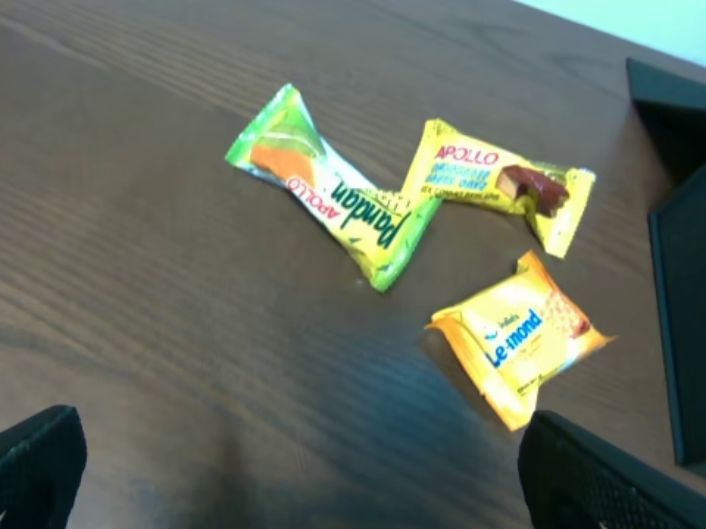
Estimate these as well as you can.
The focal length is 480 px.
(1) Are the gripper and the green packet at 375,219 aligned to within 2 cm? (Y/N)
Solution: N
